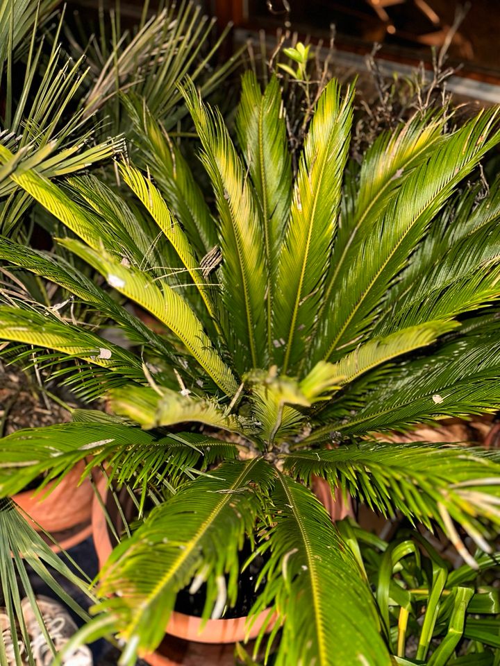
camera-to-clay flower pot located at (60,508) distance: 154 cm
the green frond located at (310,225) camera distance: 129 cm
